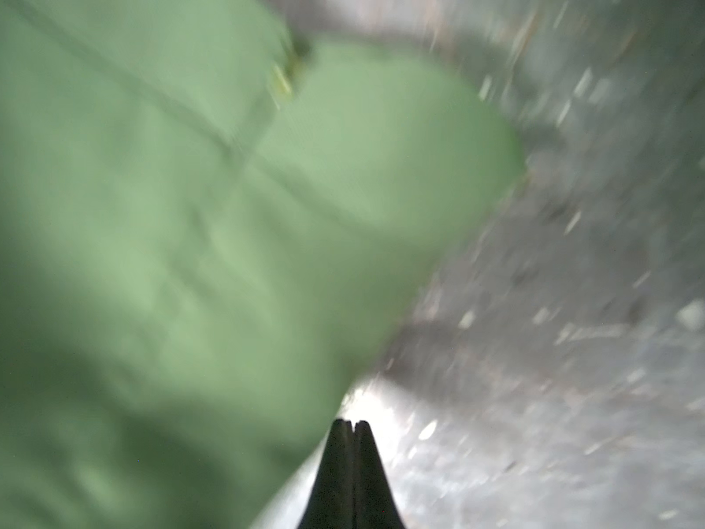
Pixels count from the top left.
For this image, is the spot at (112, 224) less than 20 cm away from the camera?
yes

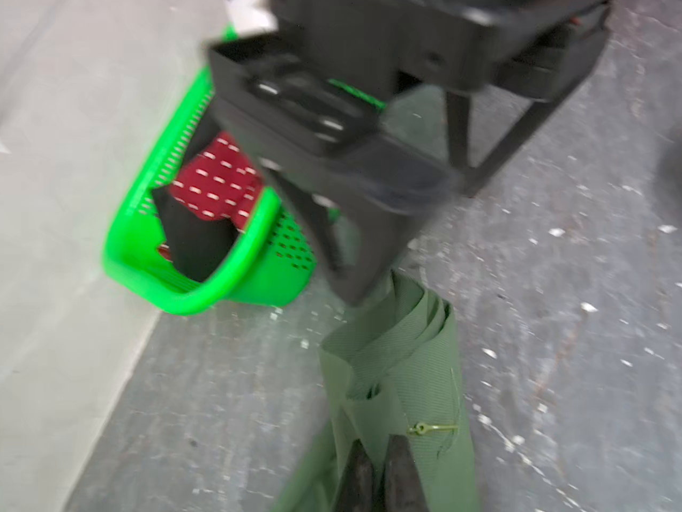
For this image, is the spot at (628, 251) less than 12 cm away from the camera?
no

